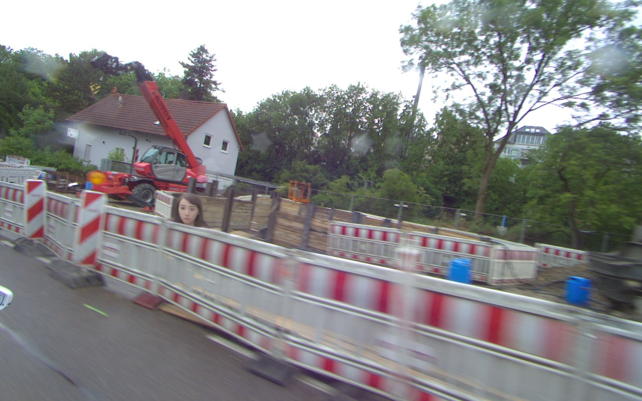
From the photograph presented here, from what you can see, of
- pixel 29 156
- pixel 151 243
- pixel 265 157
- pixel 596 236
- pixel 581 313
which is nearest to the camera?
pixel 151 243

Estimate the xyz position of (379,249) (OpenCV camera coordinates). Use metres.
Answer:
(1.66, 1.11, 9.65)

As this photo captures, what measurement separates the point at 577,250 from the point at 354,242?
14.2 metres

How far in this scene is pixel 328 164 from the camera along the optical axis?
2080 inches

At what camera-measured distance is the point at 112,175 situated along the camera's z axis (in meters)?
15.7

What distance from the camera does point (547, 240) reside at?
1912 cm

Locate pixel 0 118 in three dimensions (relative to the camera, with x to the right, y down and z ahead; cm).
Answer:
(-3337, -909, 3423)

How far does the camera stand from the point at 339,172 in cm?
4949

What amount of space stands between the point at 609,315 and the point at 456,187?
3850 cm

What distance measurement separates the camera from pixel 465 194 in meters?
44.2

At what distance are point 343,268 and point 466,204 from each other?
38453 millimetres

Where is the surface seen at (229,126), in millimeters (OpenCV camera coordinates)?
(-7499, -6473, 26718)

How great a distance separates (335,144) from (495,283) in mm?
43252

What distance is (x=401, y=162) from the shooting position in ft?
158

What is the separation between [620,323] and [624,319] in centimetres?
49

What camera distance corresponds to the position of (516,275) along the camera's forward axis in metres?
8.87

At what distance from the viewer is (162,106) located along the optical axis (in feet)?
56.2

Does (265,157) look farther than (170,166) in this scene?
Yes

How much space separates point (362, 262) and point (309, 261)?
6.02ft

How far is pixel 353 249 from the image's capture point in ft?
33.2

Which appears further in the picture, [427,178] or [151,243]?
[427,178]

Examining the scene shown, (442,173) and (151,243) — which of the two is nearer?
(151,243)

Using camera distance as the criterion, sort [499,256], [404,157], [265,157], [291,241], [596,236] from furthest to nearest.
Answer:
[265,157]
[404,157]
[596,236]
[291,241]
[499,256]
